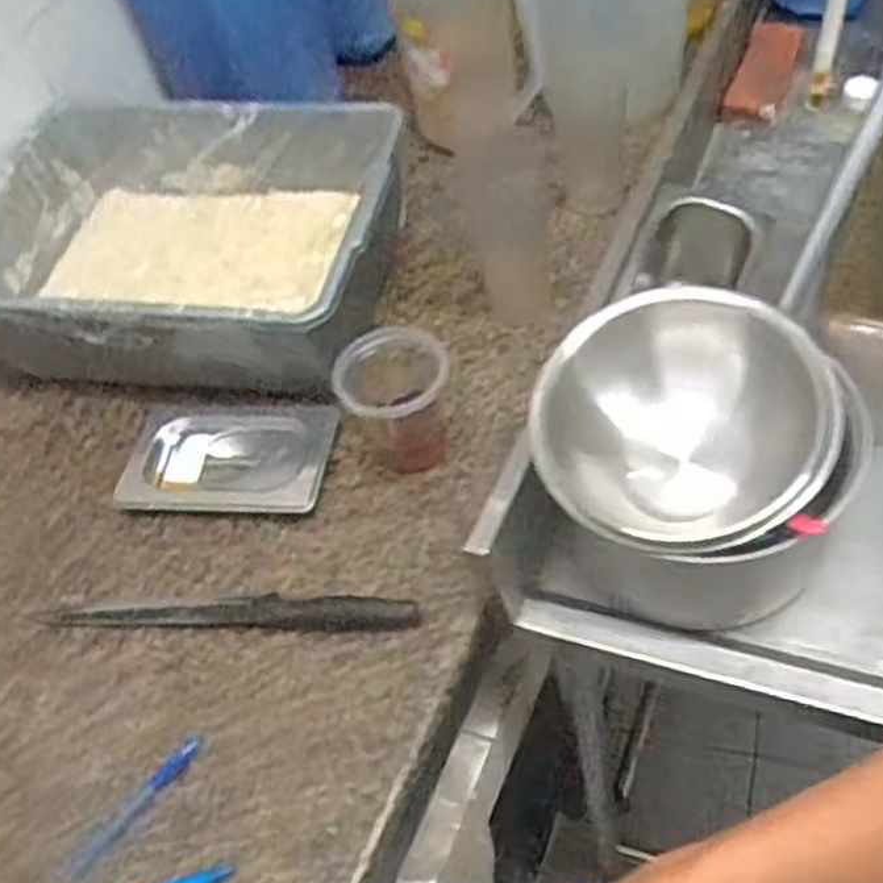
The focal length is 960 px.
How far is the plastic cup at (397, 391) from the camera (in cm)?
81.0
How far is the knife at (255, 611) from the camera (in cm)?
76.1
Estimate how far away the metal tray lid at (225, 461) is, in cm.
84.5
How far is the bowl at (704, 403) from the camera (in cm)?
70.2
